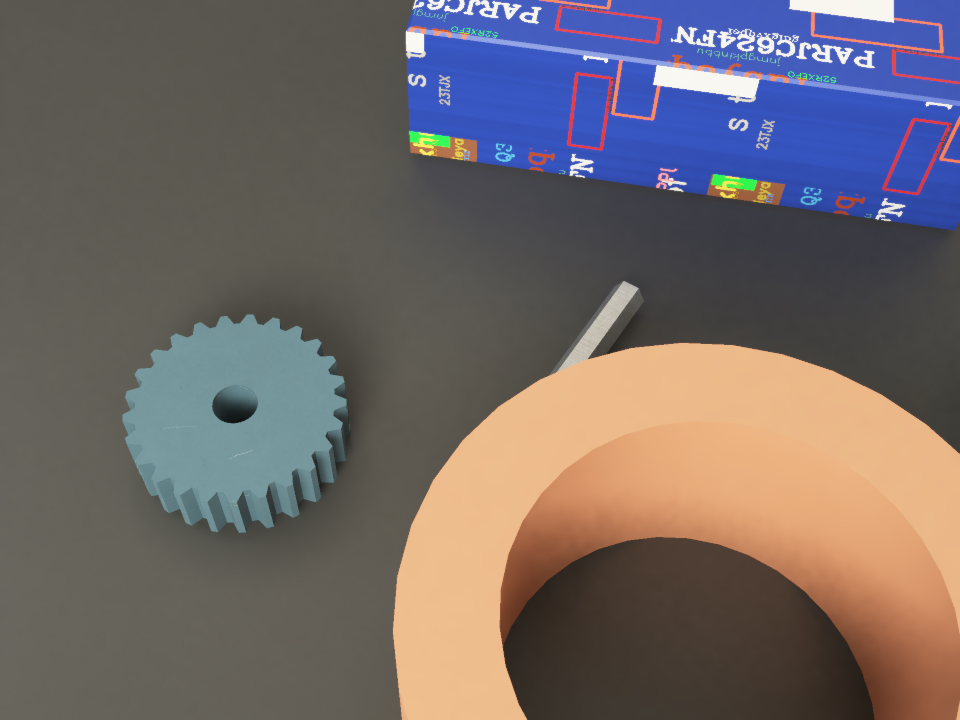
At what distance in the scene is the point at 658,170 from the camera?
0.312m

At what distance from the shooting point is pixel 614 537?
0.845 feet

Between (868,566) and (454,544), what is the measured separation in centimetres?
8.1

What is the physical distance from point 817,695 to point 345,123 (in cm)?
18.8

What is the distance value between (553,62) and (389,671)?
0.145 meters

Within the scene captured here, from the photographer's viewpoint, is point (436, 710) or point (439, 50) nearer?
point (436, 710)

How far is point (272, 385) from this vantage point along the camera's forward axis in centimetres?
26.5

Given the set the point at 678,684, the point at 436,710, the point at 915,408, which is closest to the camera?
the point at 436,710

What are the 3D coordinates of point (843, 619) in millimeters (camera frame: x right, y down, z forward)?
(74, 53, 247)

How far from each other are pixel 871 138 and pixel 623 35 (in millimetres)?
64

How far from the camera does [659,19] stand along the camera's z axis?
0.957 ft

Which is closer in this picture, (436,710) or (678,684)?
(436,710)

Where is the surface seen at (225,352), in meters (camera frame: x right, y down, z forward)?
(-0.056, -0.002, 0.270)

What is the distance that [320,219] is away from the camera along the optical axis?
12.21 inches

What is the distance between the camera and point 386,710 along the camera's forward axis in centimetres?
24.0

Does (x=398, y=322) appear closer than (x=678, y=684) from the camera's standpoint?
No

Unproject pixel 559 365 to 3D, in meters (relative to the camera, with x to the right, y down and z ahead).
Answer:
(0.018, 0.001, 0.280)

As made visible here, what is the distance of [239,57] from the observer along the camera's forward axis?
1.125ft

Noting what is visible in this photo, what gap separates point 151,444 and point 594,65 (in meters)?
0.134

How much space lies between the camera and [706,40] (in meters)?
0.288

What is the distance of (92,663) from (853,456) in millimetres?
153

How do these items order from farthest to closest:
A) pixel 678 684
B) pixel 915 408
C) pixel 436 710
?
pixel 915 408
pixel 678 684
pixel 436 710

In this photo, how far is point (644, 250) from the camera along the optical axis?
0.307 metres
